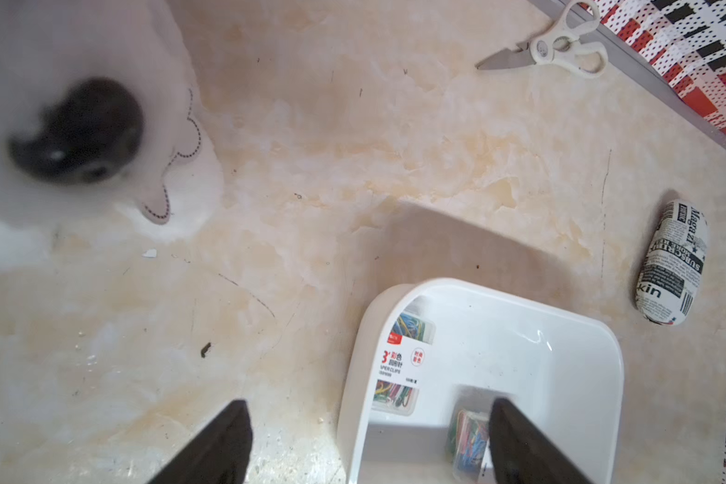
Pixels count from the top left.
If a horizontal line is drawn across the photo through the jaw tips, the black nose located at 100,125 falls above it.
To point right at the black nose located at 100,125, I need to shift 4.9 cm to the left and 8.0 cm up.
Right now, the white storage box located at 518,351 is 26.2 cm from the gripper tips.
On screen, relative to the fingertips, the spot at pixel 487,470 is lower.
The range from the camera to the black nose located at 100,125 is 5.7 cm.
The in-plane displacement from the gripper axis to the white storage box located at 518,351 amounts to 14.8 cm to the right and 14.1 cm down.
